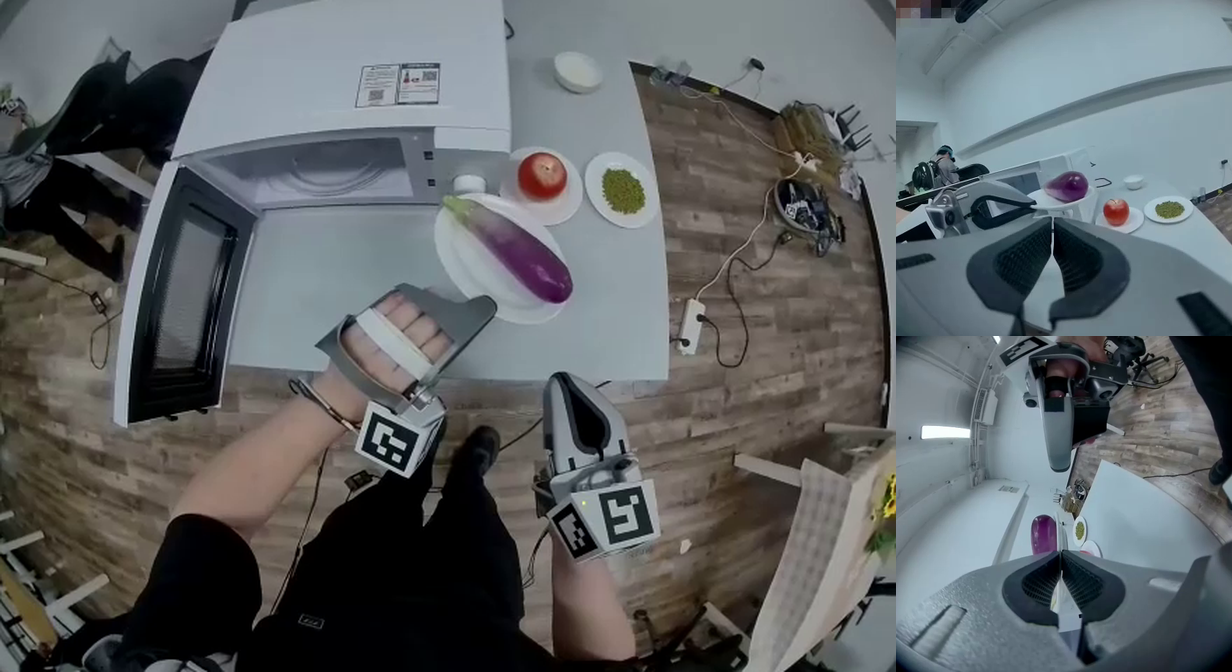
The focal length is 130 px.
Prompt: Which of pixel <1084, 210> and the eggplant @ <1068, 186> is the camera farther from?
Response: Pixel <1084, 210>

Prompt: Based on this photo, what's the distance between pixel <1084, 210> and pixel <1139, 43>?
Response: Roughly 1.675m

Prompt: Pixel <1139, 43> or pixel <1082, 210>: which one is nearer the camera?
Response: Pixel <1082, 210>

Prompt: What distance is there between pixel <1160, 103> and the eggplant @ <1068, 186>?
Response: Roughly 1.566m

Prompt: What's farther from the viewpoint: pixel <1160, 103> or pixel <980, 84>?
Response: Pixel <980, 84>

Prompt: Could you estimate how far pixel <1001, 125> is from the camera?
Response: Roughly 1.561m

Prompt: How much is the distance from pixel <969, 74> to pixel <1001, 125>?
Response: Roughly 1.211m

